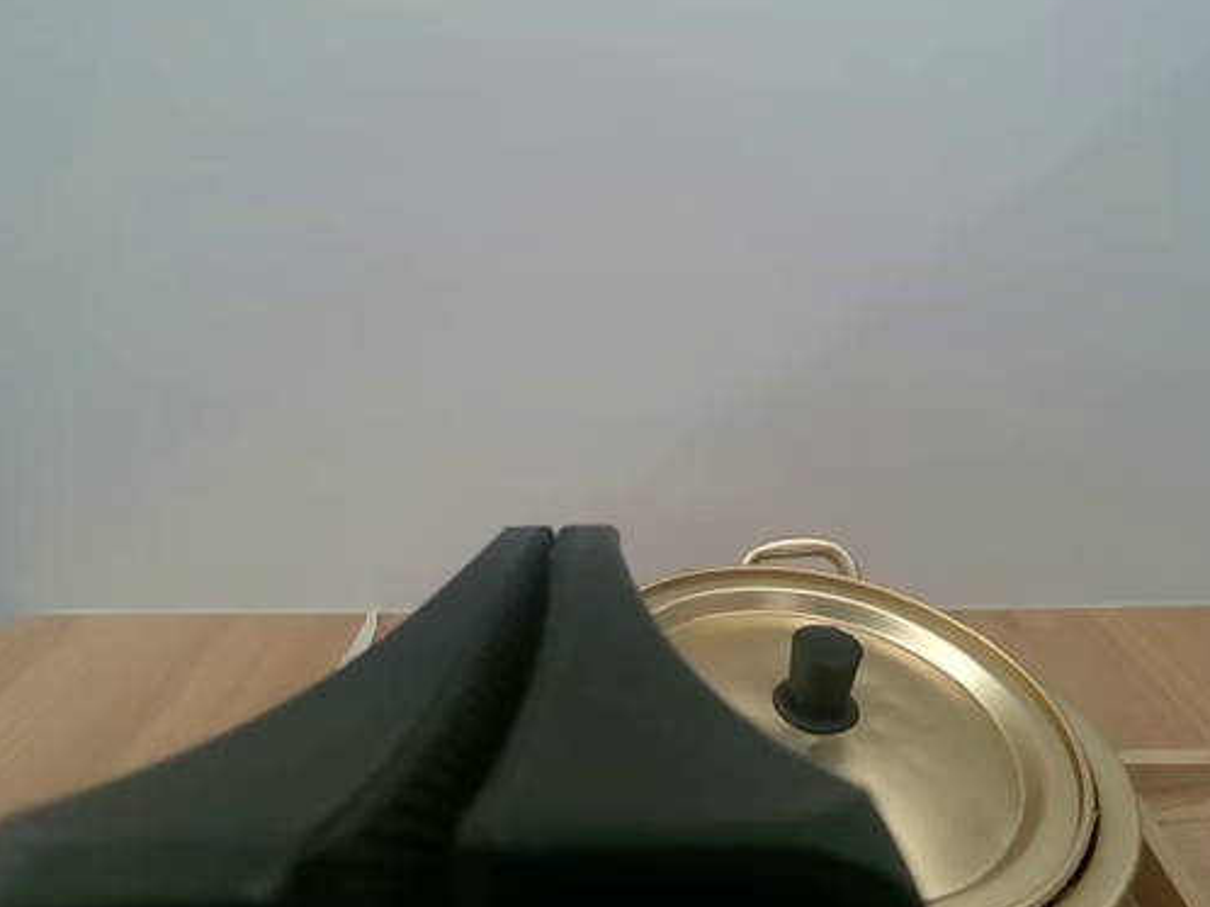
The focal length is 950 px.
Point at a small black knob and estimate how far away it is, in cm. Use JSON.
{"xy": [815, 699], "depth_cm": 29.2}
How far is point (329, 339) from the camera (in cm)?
47.0
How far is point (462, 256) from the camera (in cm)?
45.8
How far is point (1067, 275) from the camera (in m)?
0.464
